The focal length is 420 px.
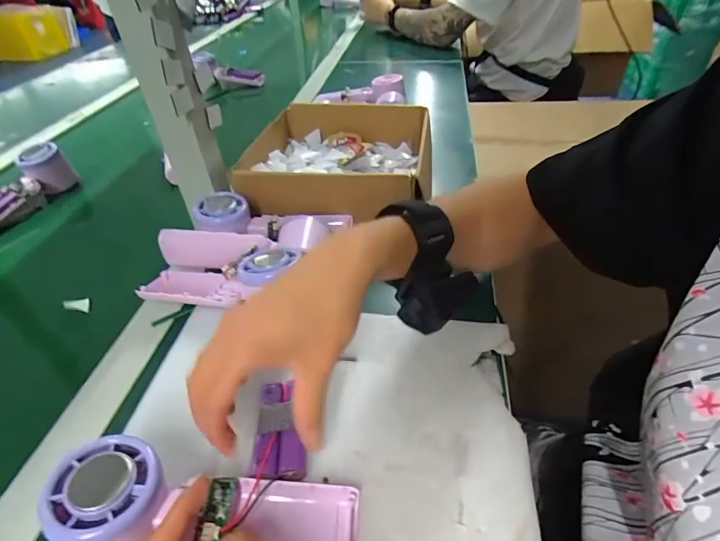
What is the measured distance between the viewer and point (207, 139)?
1.453 feet

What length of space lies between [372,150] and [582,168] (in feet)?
1.058

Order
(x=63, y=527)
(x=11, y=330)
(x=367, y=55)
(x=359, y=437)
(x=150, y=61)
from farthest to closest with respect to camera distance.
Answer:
(x=367, y=55), (x=11, y=330), (x=150, y=61), (x=359, y=437), (x=63, y=527)

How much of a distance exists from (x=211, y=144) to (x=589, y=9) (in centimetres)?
152.7

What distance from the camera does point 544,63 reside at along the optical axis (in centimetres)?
115.0

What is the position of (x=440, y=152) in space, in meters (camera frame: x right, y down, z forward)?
(0.116, -0.170, 0.601)

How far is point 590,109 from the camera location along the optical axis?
843mm

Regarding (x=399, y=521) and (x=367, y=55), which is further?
(x=367, y=55)

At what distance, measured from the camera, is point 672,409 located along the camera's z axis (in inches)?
8.99

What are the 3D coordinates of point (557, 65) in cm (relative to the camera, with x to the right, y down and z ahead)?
(55.0, -57.1, 116.8)

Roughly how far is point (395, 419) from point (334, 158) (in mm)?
355

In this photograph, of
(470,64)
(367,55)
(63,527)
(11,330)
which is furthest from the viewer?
(470,64)

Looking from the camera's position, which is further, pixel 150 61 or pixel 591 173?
pixel 150 61

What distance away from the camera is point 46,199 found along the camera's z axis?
1.963 ft

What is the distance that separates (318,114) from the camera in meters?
0.599

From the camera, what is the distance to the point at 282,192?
45.4cm

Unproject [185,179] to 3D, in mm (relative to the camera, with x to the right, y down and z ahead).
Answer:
(-187, -97, 449)

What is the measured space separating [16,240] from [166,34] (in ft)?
1.323

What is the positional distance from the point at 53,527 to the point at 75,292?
0.693 meters

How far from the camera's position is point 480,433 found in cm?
28.6

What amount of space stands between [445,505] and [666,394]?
0.464 ft

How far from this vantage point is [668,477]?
0.227 metres

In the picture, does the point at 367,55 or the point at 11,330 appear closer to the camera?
the point at 11,330
